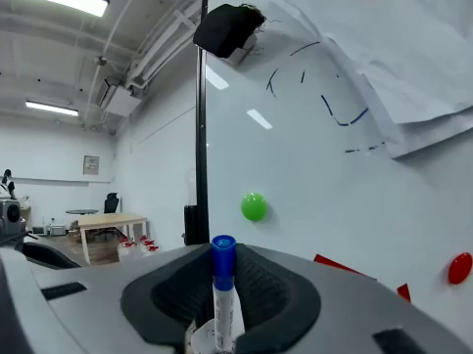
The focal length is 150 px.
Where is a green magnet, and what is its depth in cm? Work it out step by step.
Location: (255, 207)
Endpoints: (254, 193), (254, 221)
Size in the image = 221 − 193 = 28 px
Actual size ≈ 2.9 cm
Distance = focal length × actual size ÷ size in the image = 150 × 2.9 ÷ 28 = 15.5 cm
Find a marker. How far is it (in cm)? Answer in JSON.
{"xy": [223, 305], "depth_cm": 10.3}
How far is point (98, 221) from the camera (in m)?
1.74
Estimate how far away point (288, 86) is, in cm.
13.9
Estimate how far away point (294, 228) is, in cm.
12.9
